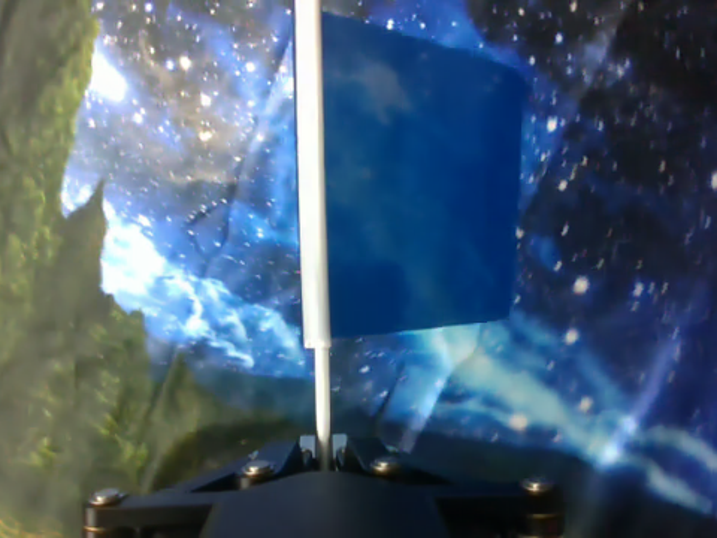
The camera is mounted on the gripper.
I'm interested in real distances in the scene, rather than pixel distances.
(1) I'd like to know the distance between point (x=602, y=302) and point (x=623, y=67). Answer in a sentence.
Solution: The real-world distance between point (x=602, y=302) and point (x=623, y=67) is approximately 162 millimeters.
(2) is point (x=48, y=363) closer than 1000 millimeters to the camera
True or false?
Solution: true
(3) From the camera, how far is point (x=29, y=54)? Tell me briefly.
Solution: The distance between the lens and point (x=29, y=54) is 515 millimeters.
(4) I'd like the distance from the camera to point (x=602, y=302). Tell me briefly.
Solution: Point (x=602, y=302) lies at roughly 491 millimeters from the camera.
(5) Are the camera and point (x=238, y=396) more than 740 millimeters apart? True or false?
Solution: false
